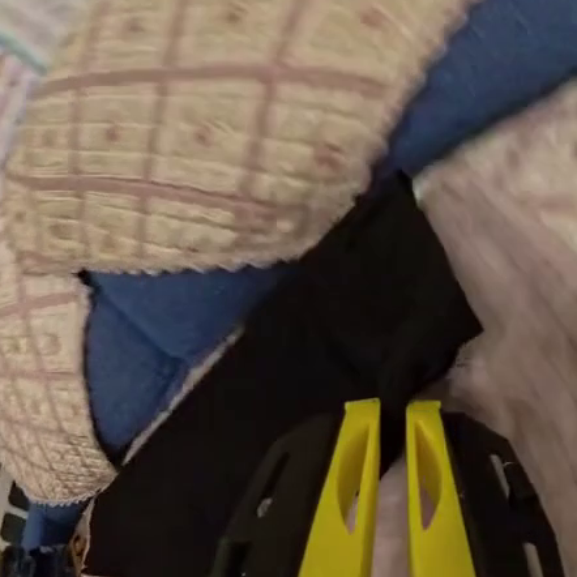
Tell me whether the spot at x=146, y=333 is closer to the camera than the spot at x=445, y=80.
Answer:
no
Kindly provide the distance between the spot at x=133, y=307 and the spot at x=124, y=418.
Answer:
41.2 cm
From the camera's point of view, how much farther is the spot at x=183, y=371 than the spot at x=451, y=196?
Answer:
59.0 cm
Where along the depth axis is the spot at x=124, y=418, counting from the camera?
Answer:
112.9 cm
